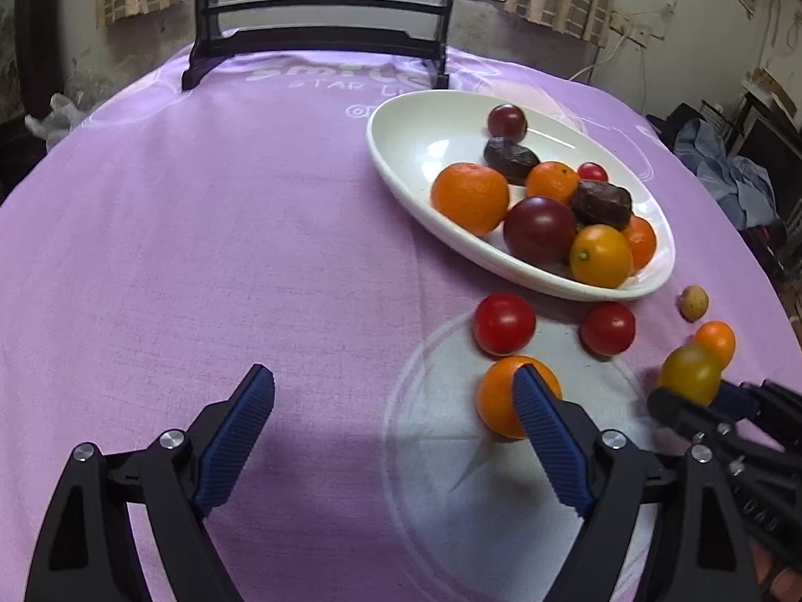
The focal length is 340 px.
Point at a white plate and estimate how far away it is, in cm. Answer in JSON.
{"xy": [417, 134], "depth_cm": 26.7}
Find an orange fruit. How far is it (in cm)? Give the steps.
Location: (470, 194)
Endpoints: (439, 173), (503, 215)
Apparent size = √((503 − 439)² + (215 − 173)²) = 77 px
True size ≈ 4.2 cm
Distance = focal length × true size / apparent size = 340 × 4.2 / 77 = 18.5 cm
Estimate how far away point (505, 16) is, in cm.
80.4
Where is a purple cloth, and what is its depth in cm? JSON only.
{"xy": [193, 237], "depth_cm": 18.2}
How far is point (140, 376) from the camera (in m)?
0.125
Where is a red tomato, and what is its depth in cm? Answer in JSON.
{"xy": [504, 321], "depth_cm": 14.8}
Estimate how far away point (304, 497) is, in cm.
10.9
